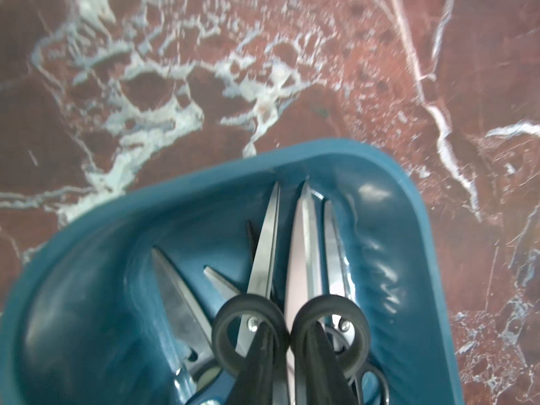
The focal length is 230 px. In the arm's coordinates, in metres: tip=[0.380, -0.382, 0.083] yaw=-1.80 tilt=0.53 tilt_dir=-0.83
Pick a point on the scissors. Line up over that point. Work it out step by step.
Scissors: pixel (189, 322)
Going straight down, the gripper lands at: (289, 329)
Offset right in the image ≈ -0.044 m
Offset up in the image ≈ -0.018 m, after correcting for the viewing angle (in raw pixels, the point is above the landing spot)
Image right, in the arm's axes = (cos(yaw), sin(yaw)) = (cos(-1.80), sin(-1.80)) = (-0.227, -0.974)
Image up, in the arm's axes = (-sin(yaw), cos(yaw)) = (0.974, -0.227)
Move = offset right × image right + offset up × image up = -0.044 × (-0.227, -0.974) + (-0.018) × (0.974, -0.227) = (-0.008, 0.047) m
New position = tip + move = (0.380, -0.382) + (-0.008, 0.047) = (0.372, -0.335) m
Distance to move = √((-0.008)² + 0.047²) = 0.048 m
Lined up before the move (within 0.02 m)? 0.048 ≥ 0.02, so no
